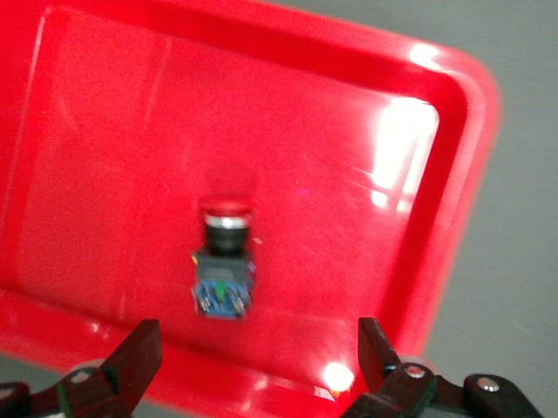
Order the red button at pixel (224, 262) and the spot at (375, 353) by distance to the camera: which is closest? the spot at (375, 353)
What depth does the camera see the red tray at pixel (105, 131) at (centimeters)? 24.2 cm
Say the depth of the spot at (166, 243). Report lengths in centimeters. 24.5 cm
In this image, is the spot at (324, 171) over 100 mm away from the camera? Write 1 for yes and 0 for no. 1
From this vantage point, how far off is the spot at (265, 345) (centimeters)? 24.6 cm
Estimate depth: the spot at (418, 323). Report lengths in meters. 0.208 m
